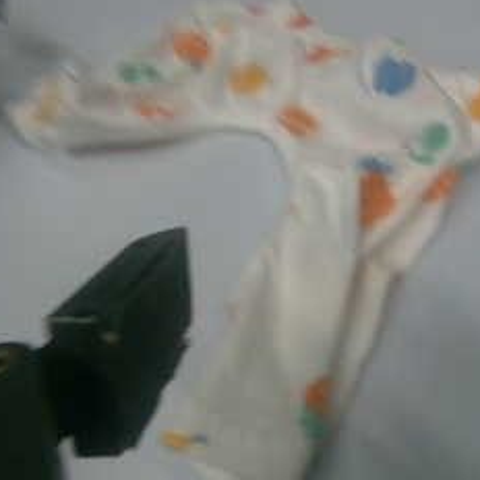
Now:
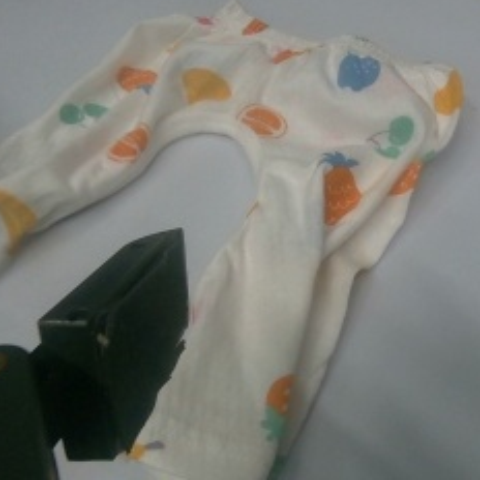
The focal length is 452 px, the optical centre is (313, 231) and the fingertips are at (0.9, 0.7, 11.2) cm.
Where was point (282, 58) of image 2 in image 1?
[320, 58]
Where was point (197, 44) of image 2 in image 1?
[243, 31]
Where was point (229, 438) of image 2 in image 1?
[269, 435]
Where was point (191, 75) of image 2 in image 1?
[233, 65]
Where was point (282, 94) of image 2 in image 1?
[319, 94]
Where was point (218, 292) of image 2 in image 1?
[256, 292]
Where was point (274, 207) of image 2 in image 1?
[309, 210]
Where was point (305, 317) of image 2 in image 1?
[340, 319]
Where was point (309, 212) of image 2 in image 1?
[344, 216]
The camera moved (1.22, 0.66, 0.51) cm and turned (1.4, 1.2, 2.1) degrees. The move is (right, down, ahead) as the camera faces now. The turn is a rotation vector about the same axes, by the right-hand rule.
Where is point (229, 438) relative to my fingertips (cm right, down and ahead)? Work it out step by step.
Same point in image 1: (269, 435)
Lens distortion: small
Without the rotation = (269, 435) rotated by (-1.4, -1.2, -2.1) degrees = (267, 451)
Shift in x = 267 - 229 = 38 px
Pixels from centre = 267 - 313 = -46 px
Depth = (focal length · move right - pixels from centre · move ahead) / shift = (452 · 1.22 - (-46) · 0.51) / 38 = (551.44 - (-23.46)) / 38 = 574.9 / 38 = 15.1 cm
Right of the camera = (x - centre x) · depth / focal length = (229 - 313) · 15.1 / 452 = -2.8 cm
Down from the camera = (y - centre y) · depth / focal length = (438 - 231) · 15.1 / 452 = 6.9 cm
From the fingertips = (right, down, depth) - fingertips = (-2.8, 6.9, 15.1) - (0.9, 0.7, 11.2) = (-3.7, 6.2, 3.9) cm
Would closing now pinch that exact spot? no
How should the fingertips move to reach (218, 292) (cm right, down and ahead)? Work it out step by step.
Same point in image 1: (256, 292)
Lens distortion: small
Without the rotation = (256, 292) rotated by (-1.4, -1.2, -2.1) degrees = (249, 306)
Shift in x = 249 - 218 = 31 px
Pixels from centre = 249 - 313 = -64 px
Depth = (focal length · move right - pixels from centre · move ahead) / shift = (452 · 1.22 - (-64) · 0.51) / 31 = (551.44 - (-32.64)) / 31 = 584.08 / 31 = 18.8 cm
Right of the camera = (x - centre x) · depth / focal length = (218 - 313) · 18.8 / 452 = -4.0 cm
Down from the camera = (y - centre y) · depth / focal length = (292 - 231) · 18.8 / 452 = 2.5 cm
From the fingertips = (right, down, depth) - fingertips = (-4.0, 2.5, 18.8) - (0.9, 0.7, 11.2) = (-4.9, 1.8, 7.6) cm
Would closing now pinch that exact spot? no
